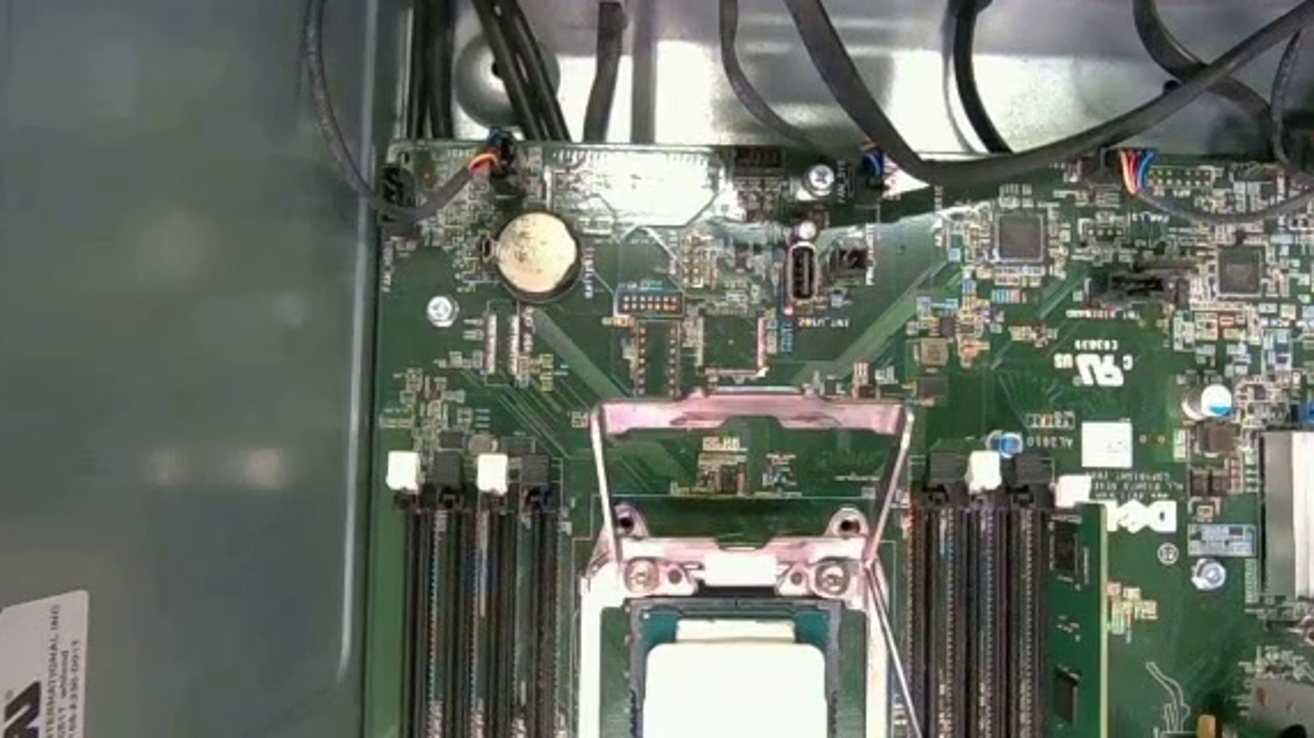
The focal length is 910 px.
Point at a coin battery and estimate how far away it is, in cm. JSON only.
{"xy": [538, 251], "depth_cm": 22.5}
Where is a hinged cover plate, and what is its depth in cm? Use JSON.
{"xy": [754, 414], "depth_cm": 23.0}
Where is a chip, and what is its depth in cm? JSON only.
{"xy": [731, 700], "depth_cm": 21.8}
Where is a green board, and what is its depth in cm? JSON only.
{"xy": [676, 352], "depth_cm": 23.1}
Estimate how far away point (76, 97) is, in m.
0.121
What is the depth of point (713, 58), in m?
0.250
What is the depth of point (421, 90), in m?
0.246
